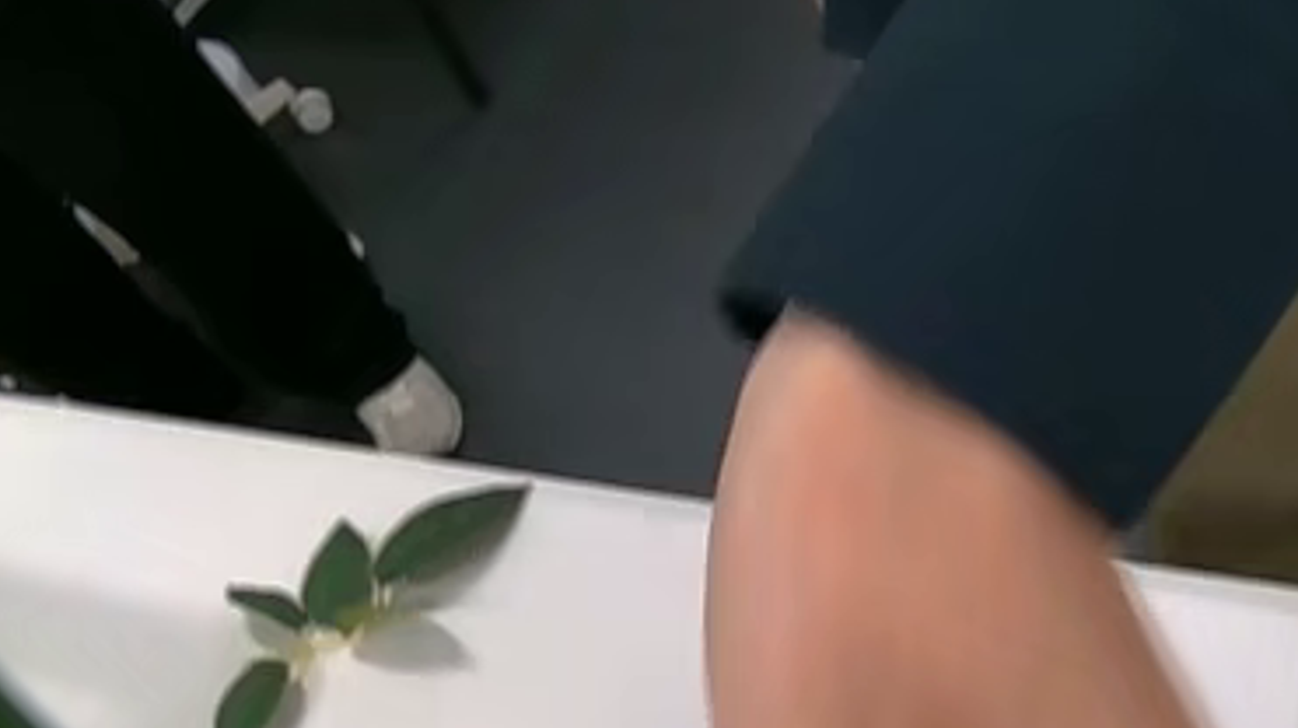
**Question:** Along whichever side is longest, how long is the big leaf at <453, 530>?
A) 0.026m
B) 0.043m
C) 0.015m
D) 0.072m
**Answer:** D)

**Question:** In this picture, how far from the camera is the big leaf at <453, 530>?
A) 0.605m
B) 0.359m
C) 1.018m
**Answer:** A)

